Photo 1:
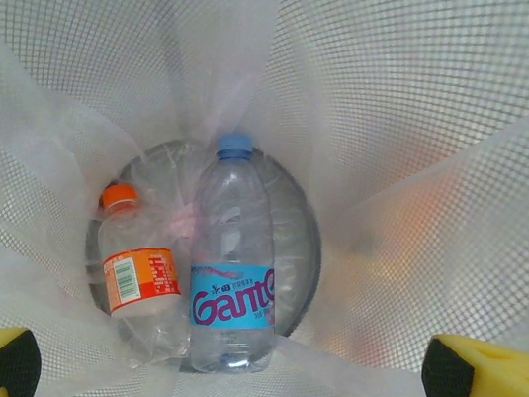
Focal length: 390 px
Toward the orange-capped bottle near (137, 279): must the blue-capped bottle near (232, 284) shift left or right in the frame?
left

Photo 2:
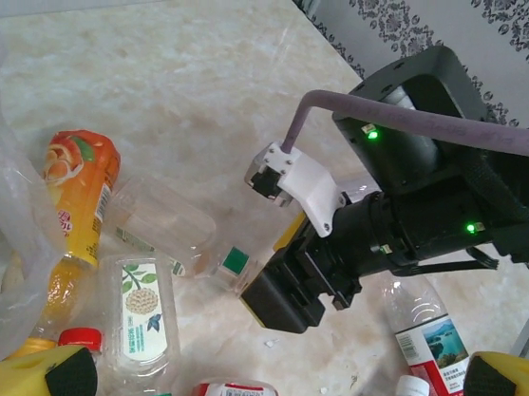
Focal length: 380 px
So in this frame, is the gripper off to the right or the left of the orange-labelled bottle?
right

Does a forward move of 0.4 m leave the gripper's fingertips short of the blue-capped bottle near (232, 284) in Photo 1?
no

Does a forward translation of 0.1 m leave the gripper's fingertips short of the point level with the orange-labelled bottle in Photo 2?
yes

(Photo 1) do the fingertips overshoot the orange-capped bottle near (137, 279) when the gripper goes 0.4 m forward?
yes

